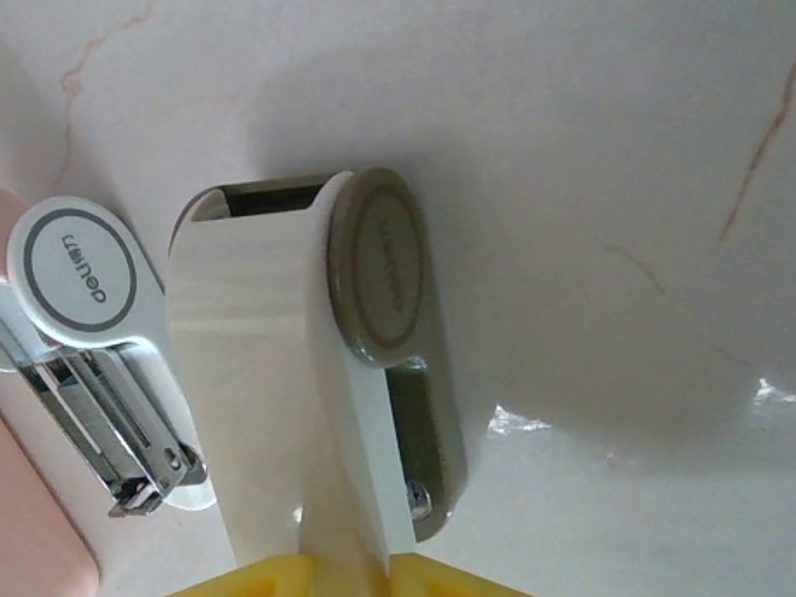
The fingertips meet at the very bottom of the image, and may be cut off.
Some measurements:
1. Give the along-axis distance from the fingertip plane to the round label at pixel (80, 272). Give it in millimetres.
It's 36 mm.
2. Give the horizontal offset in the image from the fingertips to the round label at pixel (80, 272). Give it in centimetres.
Around 4.5 cm to the left.
